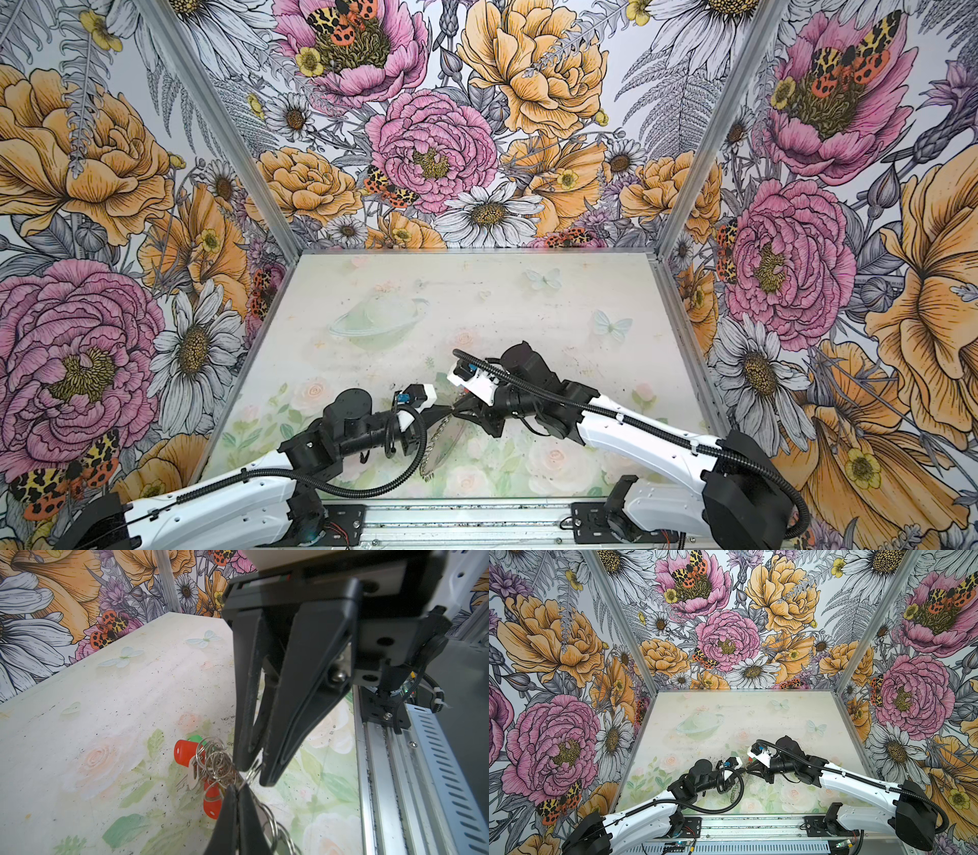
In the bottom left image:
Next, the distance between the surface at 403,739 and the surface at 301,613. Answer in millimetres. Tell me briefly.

Approximately 333 mm.

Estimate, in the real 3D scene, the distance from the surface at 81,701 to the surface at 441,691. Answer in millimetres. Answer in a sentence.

My estimate is 735 mm.

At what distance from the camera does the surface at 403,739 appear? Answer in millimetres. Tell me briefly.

279 mm or so.

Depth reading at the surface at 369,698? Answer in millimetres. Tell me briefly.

333 mm from the camera.

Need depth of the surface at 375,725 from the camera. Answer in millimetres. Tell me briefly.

Roughly 304 mm.

